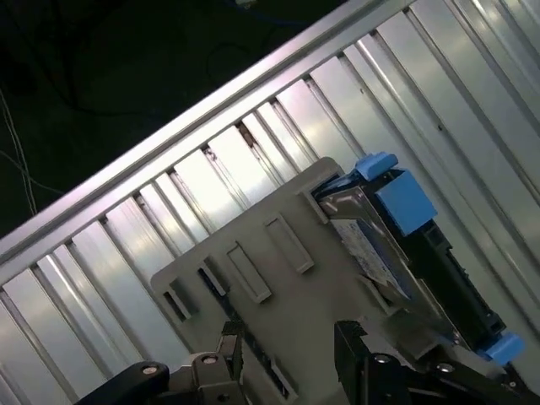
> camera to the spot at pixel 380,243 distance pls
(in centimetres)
18.7 centimetres
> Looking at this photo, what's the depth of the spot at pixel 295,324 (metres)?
0.310 metres
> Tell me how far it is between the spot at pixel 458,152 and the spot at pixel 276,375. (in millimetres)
271 millimetres
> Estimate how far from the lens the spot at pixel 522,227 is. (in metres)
0.321 metres
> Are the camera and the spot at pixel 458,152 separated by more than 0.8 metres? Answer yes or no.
no
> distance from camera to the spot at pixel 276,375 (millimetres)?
291 millimetres
